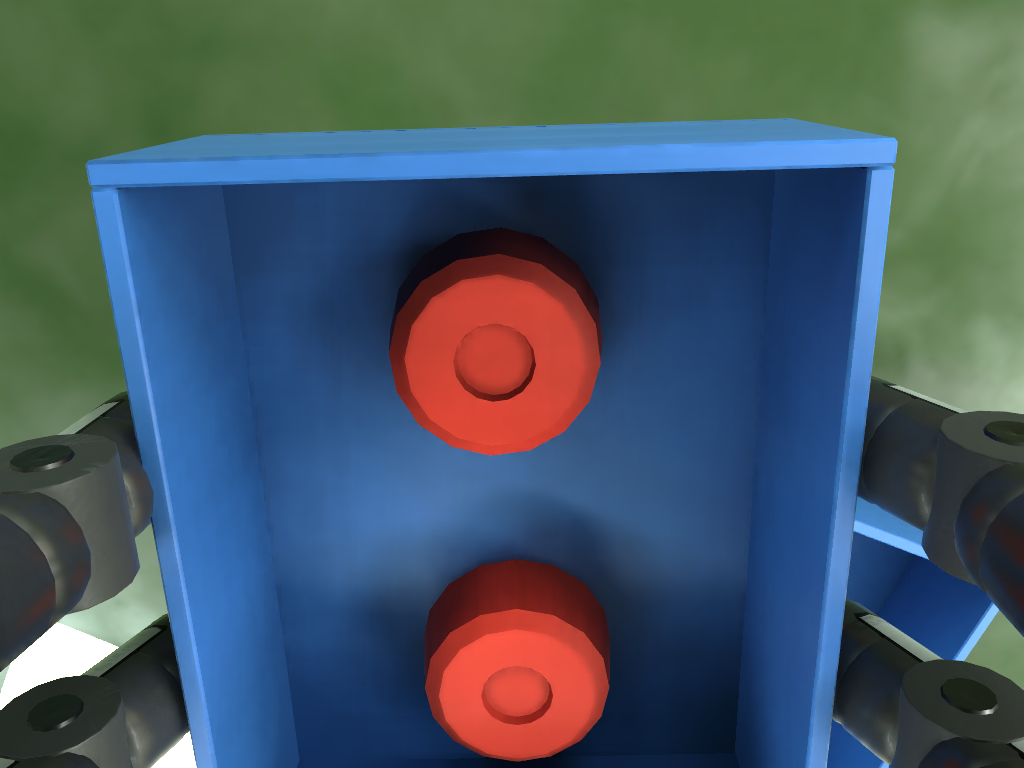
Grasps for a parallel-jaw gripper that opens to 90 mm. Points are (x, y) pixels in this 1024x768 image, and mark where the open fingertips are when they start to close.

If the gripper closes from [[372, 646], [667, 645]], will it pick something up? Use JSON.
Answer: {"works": true}

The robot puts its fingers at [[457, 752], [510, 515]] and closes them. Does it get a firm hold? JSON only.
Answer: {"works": true}

